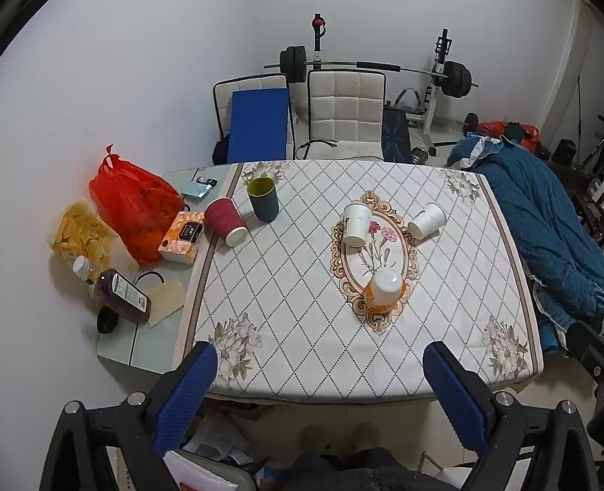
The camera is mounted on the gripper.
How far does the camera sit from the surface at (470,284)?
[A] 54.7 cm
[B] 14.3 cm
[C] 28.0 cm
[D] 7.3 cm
[A] 54.7 cm
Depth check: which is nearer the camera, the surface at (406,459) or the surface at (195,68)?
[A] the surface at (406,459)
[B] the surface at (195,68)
[A] the surface at (406,459)
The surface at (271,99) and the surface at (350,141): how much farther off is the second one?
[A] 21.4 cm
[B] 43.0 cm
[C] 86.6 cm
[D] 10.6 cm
[A] 21.4 cm
